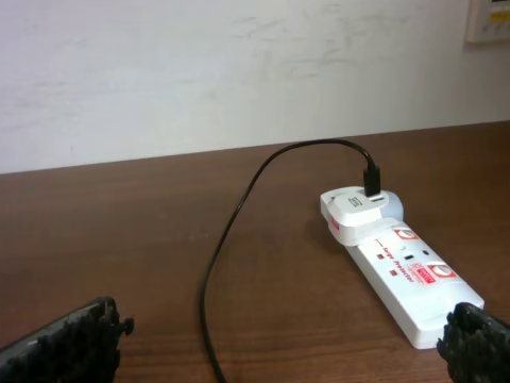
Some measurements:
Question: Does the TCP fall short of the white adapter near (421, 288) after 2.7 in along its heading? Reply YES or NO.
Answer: YES

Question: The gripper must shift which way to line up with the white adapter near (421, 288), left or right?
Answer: right

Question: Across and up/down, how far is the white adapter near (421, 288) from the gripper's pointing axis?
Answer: right: 4.2 in; down: 4.6 in

